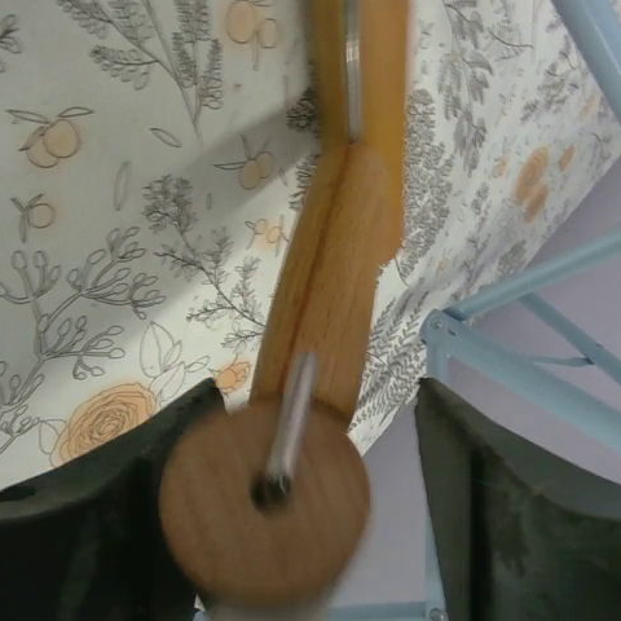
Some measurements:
> Estimate how far from the lens the wooden roller is. I need it in centimeters.
9.1 cm
> How far to the side of the end effector does the wooden roller lie in centimeters?
0.9 cm to the left
